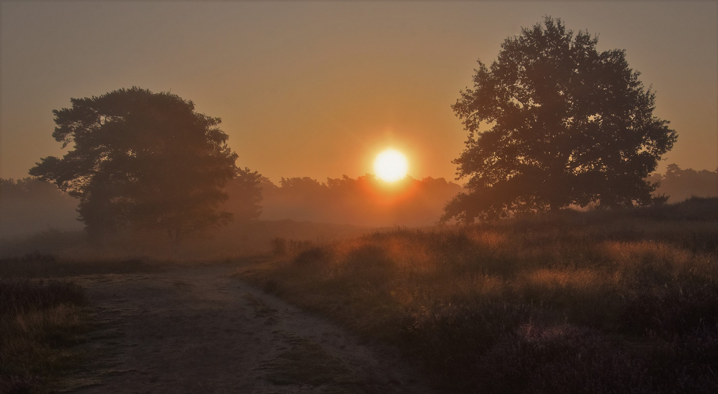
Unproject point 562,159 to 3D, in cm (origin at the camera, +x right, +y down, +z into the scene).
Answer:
(1191, -221, 2217)

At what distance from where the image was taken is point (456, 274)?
10195mm

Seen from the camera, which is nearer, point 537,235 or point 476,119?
point 537,235

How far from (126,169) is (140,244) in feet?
28.2

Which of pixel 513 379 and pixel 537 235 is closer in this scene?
pixel 513 379

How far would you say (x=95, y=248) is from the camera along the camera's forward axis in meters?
29.6

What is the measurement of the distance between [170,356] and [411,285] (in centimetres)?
557

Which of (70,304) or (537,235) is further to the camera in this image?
(537,235)

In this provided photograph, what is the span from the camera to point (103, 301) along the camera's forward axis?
408 inches

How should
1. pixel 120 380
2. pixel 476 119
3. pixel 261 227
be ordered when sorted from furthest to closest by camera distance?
1. pixel 261 227
2. pixel 476 119
3. pixel 120 380

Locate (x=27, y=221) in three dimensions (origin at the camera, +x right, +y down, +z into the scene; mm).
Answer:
(-67711, 5023, 77125)

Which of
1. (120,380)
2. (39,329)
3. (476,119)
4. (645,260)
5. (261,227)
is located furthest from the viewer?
(261,227)

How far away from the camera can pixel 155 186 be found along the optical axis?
28.1m

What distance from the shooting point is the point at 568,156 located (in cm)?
2219

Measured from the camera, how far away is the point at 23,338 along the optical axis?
21.6 ft

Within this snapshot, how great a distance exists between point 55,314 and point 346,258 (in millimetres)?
8942

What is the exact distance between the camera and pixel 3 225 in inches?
2896

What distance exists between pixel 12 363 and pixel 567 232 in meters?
16.4

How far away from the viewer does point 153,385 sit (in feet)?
18.1

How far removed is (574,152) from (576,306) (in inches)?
694

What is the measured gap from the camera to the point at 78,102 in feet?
105

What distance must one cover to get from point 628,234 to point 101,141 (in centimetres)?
3477

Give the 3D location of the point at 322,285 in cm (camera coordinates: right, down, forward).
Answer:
(-121, 291, 1238)
